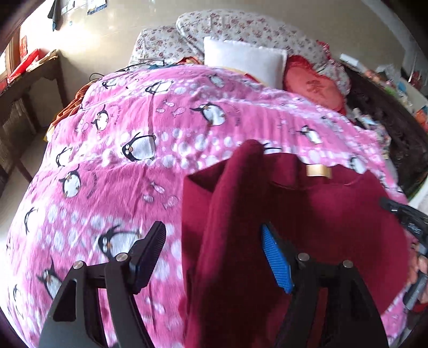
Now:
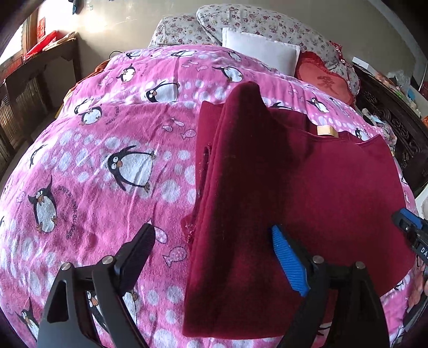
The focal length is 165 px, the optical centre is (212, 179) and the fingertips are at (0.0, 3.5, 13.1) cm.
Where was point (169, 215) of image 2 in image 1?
[163, 291]
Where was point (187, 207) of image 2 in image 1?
[178, 283]
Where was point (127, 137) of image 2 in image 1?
[110, 215]
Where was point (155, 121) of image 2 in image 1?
[134, 190]
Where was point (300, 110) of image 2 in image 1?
[290, 149]
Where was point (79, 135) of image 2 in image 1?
[65, 211]
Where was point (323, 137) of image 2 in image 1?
[315, 184]
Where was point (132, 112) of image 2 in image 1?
[110, 180]
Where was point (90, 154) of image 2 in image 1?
[80, 234]
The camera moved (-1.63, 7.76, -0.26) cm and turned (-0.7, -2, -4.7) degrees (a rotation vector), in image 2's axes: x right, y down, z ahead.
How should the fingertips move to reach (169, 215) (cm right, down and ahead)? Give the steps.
Same point in image 1: (163, 291)
Lens distortion: too large to triangulate
Estimated depth ≈ 14.1 cm
Right of the camera ≈ -3.9 cm
Down from the camera ≈ 3.1 cm
From the fingertips = (right, down, depth) - fingertips = (-3.9, 3.1, 14.1) - (0.0, 3.5, 13.1) = (-3.9, -0.4, 1.0) cm
Between the fingers? maybe
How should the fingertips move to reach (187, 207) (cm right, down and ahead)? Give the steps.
Same point in image 1: (178, 283)
Lens distortion: too large to triangulate
Estimated depth ≈ 15.0 cm
Right of the camera = (x - centre x) · depth / focal length = (187 - 212) · 15.0 / 165 = -2.3 cm
Down from the camera = (y - centre y) · depth / focal length = (207 - 179) · 15.0 / 165 = 2.5 cm
From the fingertips = (right, down, depth) - fingertips = (-2.3, 2.5, 15.0) - (0.0, 3.5, 13.1) = (-2.3, -1.0, 1.9) cm
Between the fingers? no
